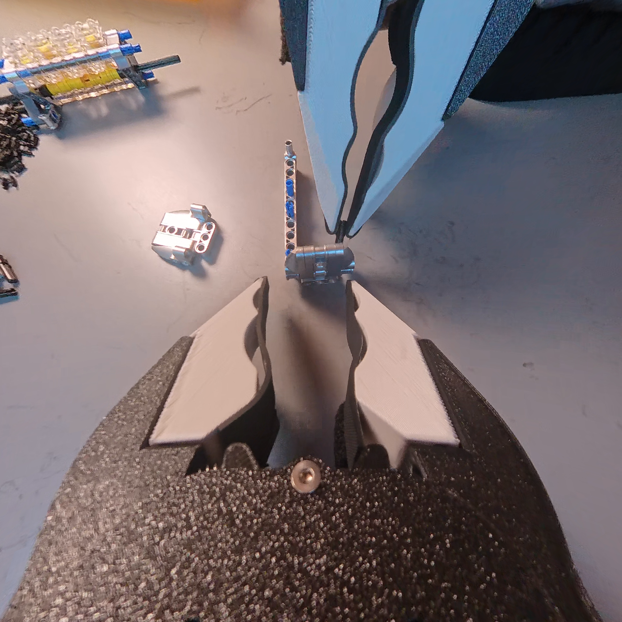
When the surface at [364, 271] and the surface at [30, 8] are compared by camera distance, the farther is the surface at [30, 8].
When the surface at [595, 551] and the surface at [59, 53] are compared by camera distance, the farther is the surface at [59, 53].
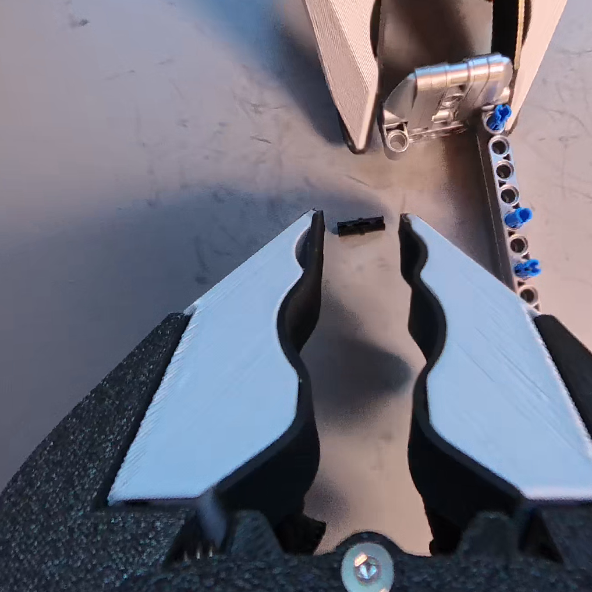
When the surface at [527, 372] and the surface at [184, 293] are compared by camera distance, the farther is the surface at [184, 293].
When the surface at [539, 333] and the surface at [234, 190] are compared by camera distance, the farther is the surface at [234, 190].
